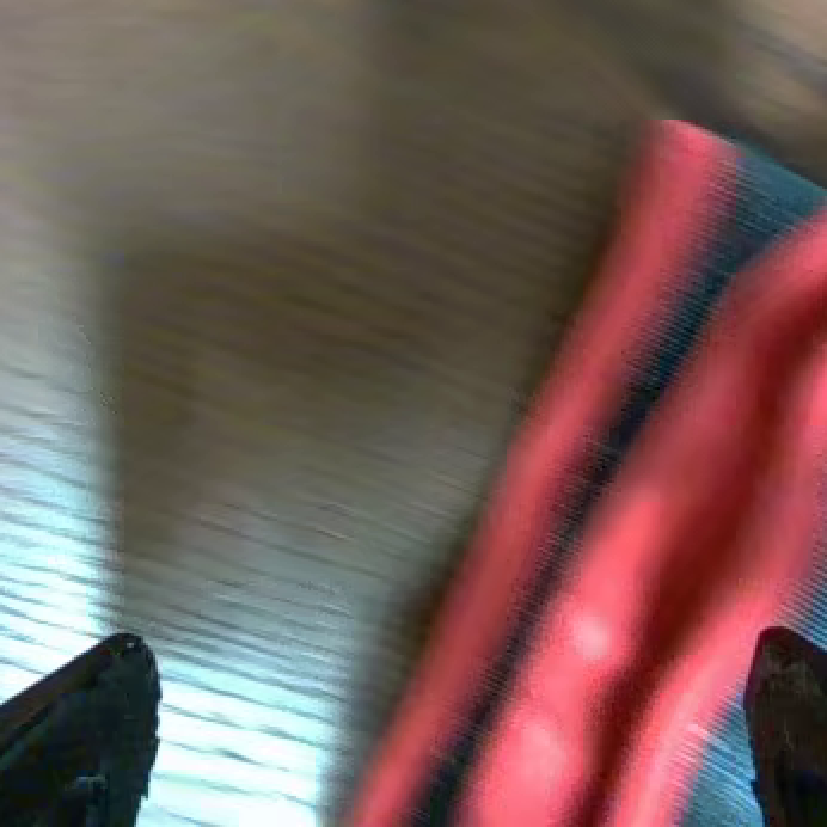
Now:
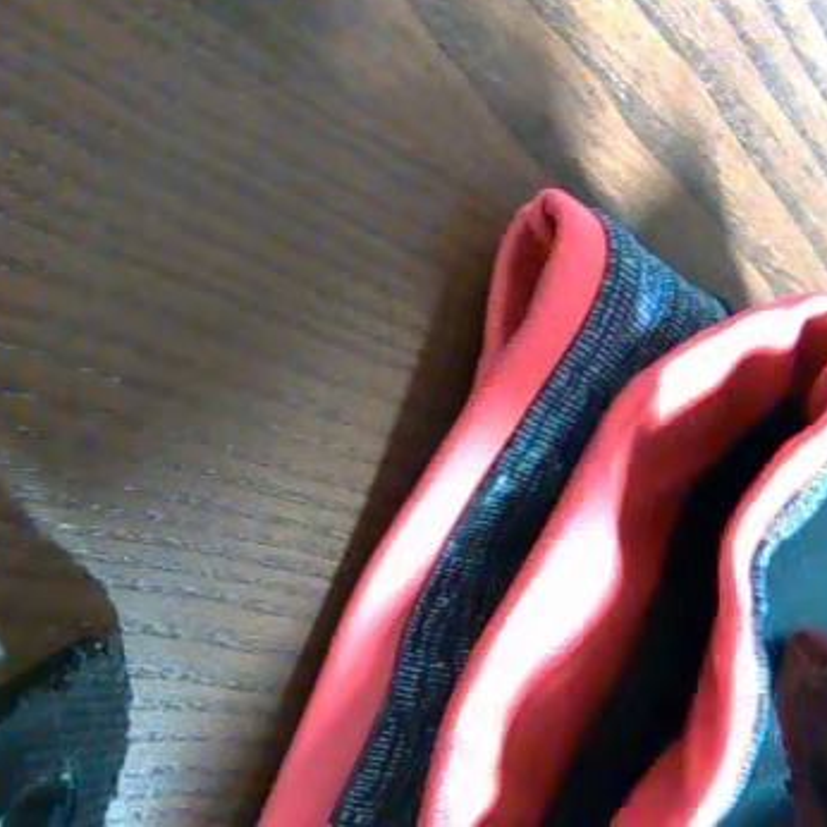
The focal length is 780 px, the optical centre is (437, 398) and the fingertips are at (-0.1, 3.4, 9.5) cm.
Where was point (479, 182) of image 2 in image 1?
[611, 128]
